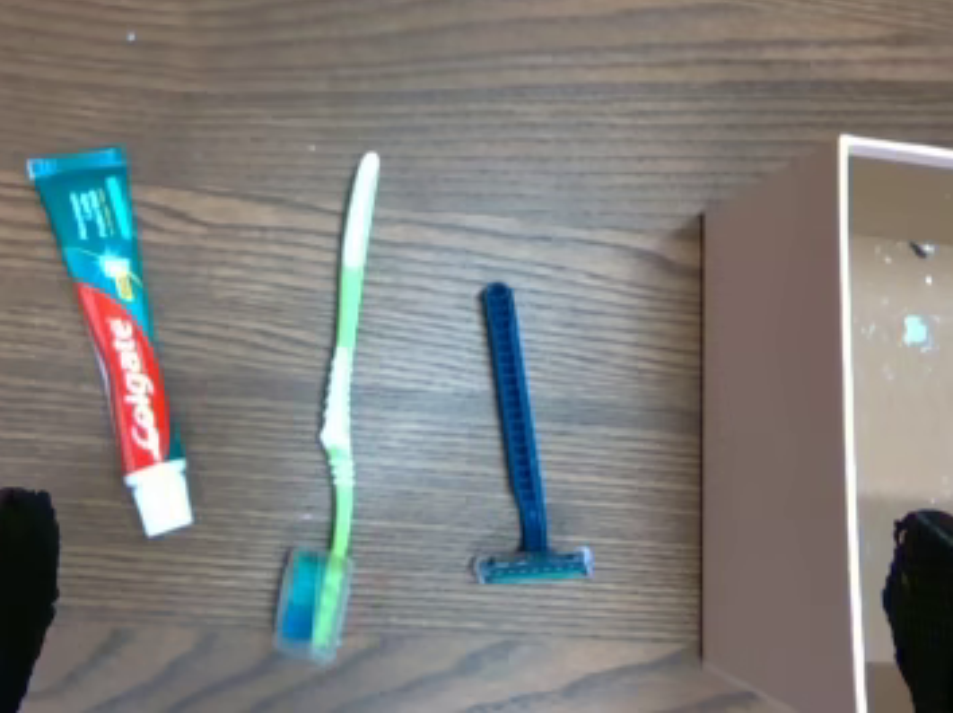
Check the distance from my fingertips to the toothpaste at (79,178).
=> 278 mm from the fingertips.
